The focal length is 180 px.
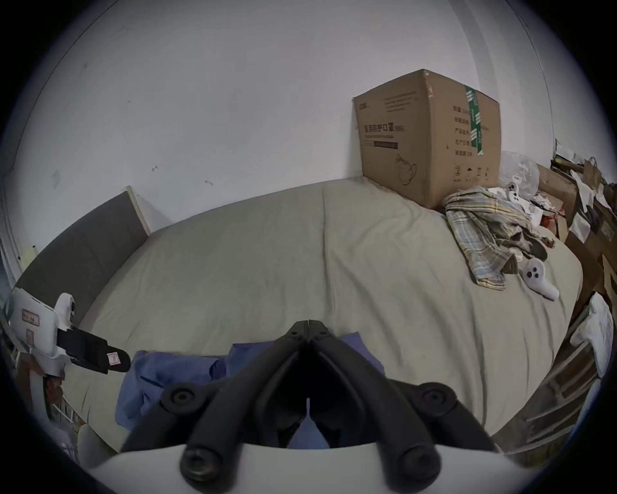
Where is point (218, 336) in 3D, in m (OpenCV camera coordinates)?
(-0.160, 0.158, 0.274)

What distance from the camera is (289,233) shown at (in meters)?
0.548

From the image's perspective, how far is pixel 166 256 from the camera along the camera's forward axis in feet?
1.916

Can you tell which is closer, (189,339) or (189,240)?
(189,339)

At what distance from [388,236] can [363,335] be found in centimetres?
28.5

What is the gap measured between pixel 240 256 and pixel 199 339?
0.854 ft

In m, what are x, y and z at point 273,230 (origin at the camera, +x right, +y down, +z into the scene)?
(-0.112, -0.054, 0.581)

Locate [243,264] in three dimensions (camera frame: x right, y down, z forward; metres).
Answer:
(-0.167, 0.043, 0.451)

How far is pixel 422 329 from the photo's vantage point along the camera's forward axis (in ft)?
0.737

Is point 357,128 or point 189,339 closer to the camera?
point 189,339

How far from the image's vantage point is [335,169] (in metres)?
1.023

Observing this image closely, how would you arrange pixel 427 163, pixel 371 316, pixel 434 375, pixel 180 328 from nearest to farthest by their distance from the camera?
pixel 434 375 < pixel 371 316 < pixel 180 328 < pixel 427 163

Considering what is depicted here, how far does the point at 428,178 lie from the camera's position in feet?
1.679

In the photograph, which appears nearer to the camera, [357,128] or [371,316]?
[371,316]

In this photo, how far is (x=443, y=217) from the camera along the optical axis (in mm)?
478

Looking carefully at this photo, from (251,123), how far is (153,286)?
892 mm

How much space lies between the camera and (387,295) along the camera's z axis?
0.295 meters

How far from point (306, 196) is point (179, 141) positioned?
82.2cm

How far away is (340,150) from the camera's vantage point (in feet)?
3.177

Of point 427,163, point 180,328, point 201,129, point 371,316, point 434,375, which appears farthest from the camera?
point 201,129

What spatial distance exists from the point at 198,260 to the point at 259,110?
82.3cm

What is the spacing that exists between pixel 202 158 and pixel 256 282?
35.05 inches

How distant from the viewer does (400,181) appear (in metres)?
0.683
